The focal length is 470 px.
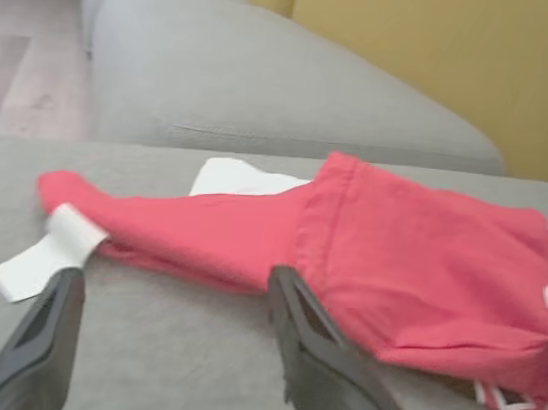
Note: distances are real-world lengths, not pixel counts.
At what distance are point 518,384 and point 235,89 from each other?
20.18 inches

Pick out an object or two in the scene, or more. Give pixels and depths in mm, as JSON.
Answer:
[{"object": "yellow backrest", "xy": [521, 21], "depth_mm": 822}]

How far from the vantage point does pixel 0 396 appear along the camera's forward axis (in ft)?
0.203

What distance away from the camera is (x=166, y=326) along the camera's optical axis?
19.3 cm

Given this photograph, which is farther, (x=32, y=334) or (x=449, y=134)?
(x=449, y=134)

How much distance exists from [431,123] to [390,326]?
22.61 inches

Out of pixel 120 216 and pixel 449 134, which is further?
pixel 449 134

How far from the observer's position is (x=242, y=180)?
1.121 feet

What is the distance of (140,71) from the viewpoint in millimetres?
690

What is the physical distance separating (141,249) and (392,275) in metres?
0.116

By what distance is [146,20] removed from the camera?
959 millimetres

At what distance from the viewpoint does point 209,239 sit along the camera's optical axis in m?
0.216

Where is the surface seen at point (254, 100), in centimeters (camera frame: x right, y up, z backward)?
(-2.6, 13.3, -62.8)

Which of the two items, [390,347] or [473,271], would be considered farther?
[473,271]

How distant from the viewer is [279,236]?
0.229m

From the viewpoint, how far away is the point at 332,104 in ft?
2.230

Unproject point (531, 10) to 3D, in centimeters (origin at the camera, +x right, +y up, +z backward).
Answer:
(37.7, 28.9, -80.8)

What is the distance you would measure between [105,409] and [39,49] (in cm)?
205.6
